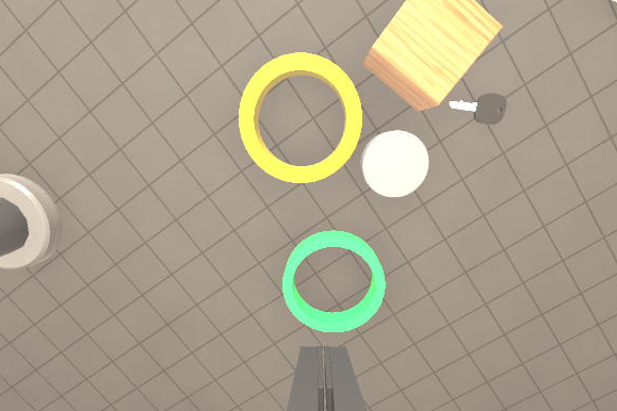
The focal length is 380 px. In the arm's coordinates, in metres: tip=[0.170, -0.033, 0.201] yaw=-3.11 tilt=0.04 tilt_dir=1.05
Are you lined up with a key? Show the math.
Key: at (484, 108)
Going straight down, the gripper lands at: (322, 245)
Error right in the picture ≈ 0.136 m
Error up in the picture ≈ 0.114 m
Picture right, in the arm's axes = (cos(yaw), sin(yaw)) = (cos(-3.11), sin(-3.11)) = (-1.000, -0.032)
Picture up, in the arm's axes = (-sin(yaw), cos(yaw)) = (0.032, -1.000)
Move = error right × picture right + error up × picture up = 0.136 × (-1.000, -0.032) + 0.114 × (0.032, -1.000) = (-0.132, -0.118) m
Goal = tip + move = (0.170, -0.033) + (-0.132, -0.118) = (0.038, -0.151) m
Length of the move = √((-0.132)² + (-0.118)²) = 0.177 m
Lined up (within 0.02 m)? 0.177 ≥ 0.02, so no
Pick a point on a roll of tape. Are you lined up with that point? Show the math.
Roll of tape: at (339, 317)
Going straight down, the gripper lands at: (322, 245)
Error right in the picture ≈ 0.016 m
Error up in the picture ≈ -0.077 m
Picture right, in the arm's axes = (cos(yaw), sin(yaw)) = (cos(-3.11), sin(-3.11)) = (-1.000, -0.032)
Picture up, in the arm's axes = (-sin(yaw), cos(yaw)) = (0.032, -1.000)
Move = error right × picture right + error up × picture up = 0.016 × (-1.000, -0.032) + (-0.077) × (0.032, -1.000) = (-0.018, 0.076) m
Goal = tip + move = (0.170, -0.033) + (-0.018, 0.076) = (0.152, 0.043) m
Length of the move = √((-0.018)² + 0.076²) = 0.078 m
Lined up (within 0.02 m)? 0.078 ≥ 0.02, so no
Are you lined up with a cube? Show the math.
Cube: at (431, 46)
Going straight down, the gripper lands at: (322, 245)
Error right in the picture ≈ 0.074 m
Error up in the picture ≈ 0.150 m
Picture right, in the arm's axes = (cos(yaw), sin(yaw)) = (cos(-3.11), sin(-3.11)) = (-1.000, -0.032)
Picture up, in the arm's axes = (-sin(yaw), cos(yaw)) = (0.032, -1.000)
Move = error right × picture right + error up × picture up = 0.074 × (-1.000, -0.032) + 0.150 × (0.032, -1.000) = (-0.069, -0.152) m
Goal = tip + move = (0.170, -0.033) + (-0.069, -0.152) = (0.101, -0.185) m
Length of the move = √((-0.069)² + (-0.152)²) = 0.167 m
Lined up (within 0.02 m)? 0.167 ≥ 0.02, so no
